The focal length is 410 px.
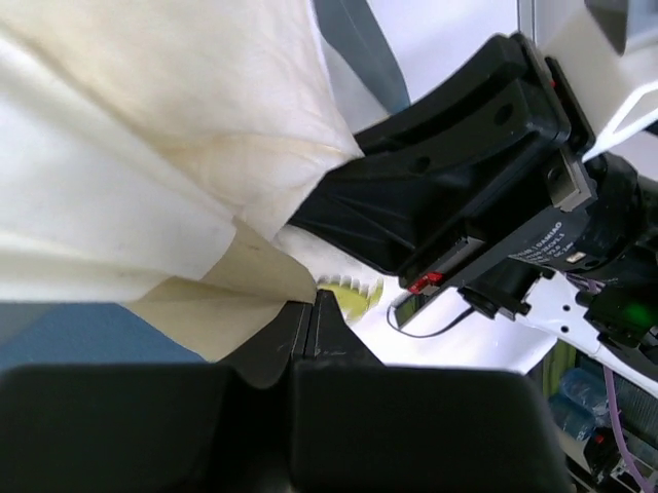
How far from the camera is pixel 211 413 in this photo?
3.7 cm

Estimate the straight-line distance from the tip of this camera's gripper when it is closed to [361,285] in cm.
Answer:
7.3

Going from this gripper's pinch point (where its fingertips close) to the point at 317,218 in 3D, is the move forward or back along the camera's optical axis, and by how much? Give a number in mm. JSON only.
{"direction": "forward", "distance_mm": 34}

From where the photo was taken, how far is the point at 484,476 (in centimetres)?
2.8

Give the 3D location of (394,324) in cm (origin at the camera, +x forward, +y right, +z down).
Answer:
(57.0, 9.2, 10.5)

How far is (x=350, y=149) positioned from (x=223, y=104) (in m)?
0.053

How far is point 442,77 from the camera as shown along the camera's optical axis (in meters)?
0.447

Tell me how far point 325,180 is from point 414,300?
0.437 meters

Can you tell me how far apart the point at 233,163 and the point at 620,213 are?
16.2 centimetres

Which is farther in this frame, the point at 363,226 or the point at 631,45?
the point at 363,226

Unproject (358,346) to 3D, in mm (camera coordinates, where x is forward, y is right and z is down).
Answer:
(88, 6, 21)

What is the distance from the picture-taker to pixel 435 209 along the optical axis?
0.167m

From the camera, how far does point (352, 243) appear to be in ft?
0.619

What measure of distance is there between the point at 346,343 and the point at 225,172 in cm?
10.1

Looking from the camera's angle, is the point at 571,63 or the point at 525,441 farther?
the point at 571,63

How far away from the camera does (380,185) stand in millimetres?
162

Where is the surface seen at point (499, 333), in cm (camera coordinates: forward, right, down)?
(77.9, 33.1, 16.2)

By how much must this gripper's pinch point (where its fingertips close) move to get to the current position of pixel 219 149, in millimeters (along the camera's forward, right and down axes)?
(14, -39, -58)

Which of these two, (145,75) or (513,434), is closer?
(513,434)

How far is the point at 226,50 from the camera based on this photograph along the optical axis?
0.149 metres

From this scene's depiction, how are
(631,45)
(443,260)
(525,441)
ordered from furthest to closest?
(443,260) > (631,45) > (525,441)

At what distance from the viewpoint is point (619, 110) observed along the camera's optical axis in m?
0.124

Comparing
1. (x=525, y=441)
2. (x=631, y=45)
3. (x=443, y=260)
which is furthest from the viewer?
(x=443, y=260)

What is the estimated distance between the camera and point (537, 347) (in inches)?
36.56

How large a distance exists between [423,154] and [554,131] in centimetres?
4.4

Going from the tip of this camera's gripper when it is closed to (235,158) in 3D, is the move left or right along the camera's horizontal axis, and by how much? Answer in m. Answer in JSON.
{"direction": "left", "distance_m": 0.032}

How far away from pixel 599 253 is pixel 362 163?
110mm
